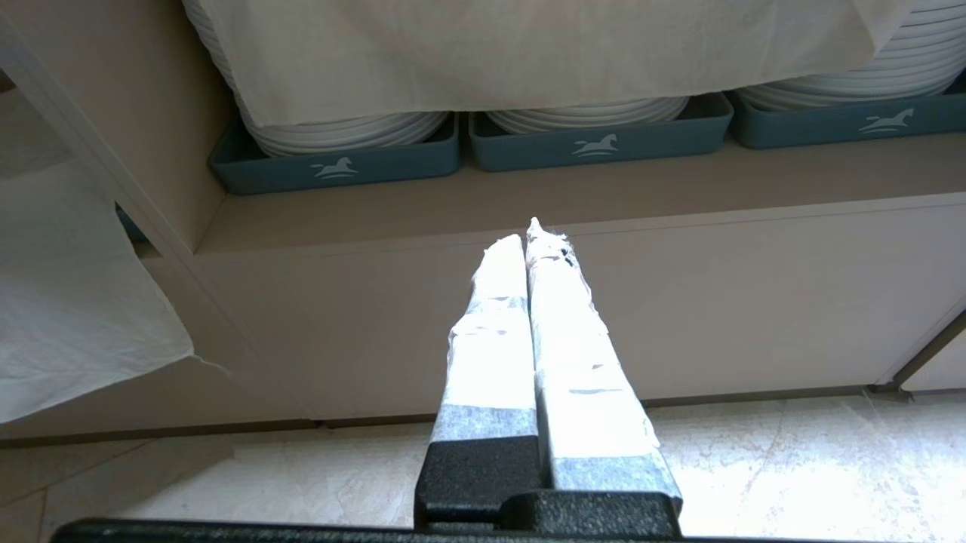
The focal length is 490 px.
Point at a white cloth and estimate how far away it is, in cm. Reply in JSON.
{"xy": [333, 59], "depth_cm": 40.8}
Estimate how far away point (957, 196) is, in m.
0.419
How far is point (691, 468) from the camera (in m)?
0.653
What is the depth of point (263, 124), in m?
0.451
